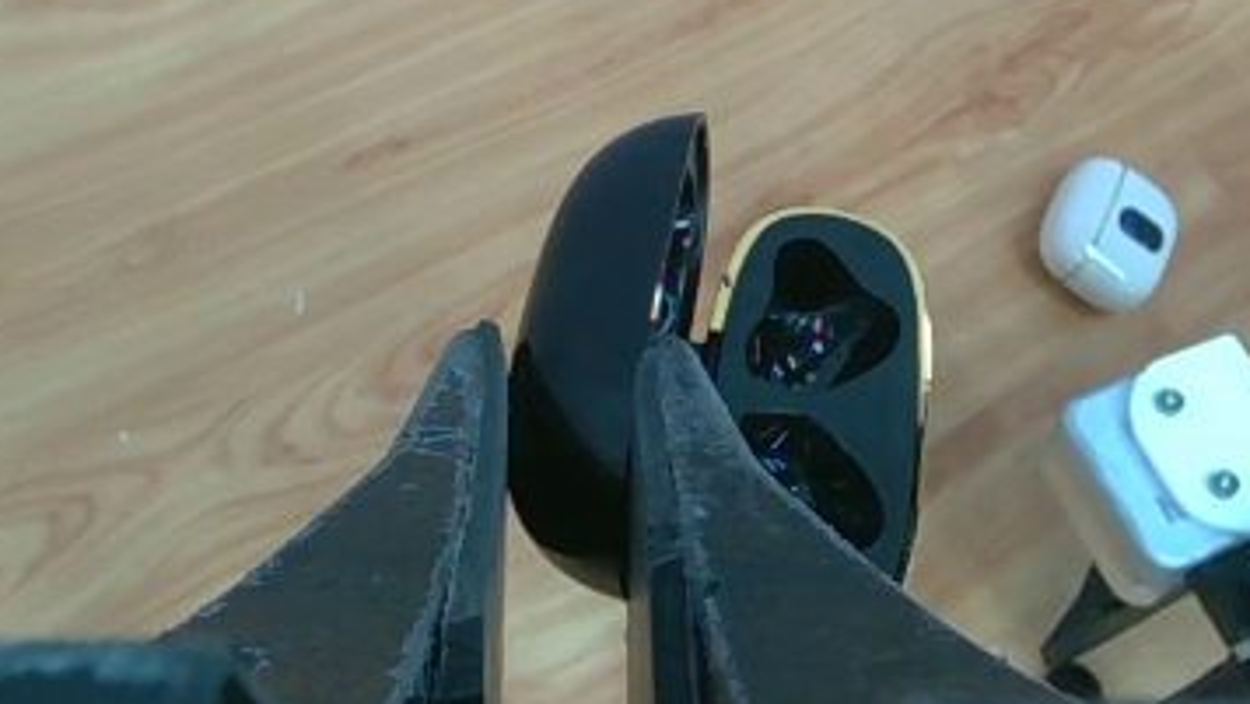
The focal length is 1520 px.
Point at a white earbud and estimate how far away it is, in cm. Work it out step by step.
Position in the image: (1115, 229)
Endpoints: (1055, 199), (1163, 270)
Apparent span = sqrt((1163 - 1055)^2 + (270 - 199)^2) = 129 px
True span ≈ 4.4 cm
Distance from the camera = focal length * true span / apparent span = 1520 * 4.4 / 129 = 51.8 cm
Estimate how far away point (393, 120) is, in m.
0.493
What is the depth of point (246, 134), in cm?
47.6
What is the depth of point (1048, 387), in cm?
52.0
